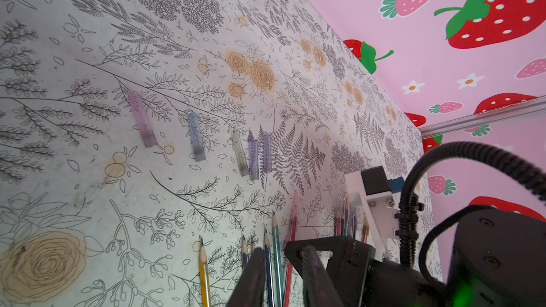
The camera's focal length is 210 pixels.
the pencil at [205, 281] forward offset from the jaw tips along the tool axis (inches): 1.9
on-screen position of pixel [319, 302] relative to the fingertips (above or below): below
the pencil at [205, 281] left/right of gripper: left
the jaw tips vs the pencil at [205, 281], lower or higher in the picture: higher
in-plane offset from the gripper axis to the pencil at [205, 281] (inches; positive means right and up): (-2.9, -4.1)
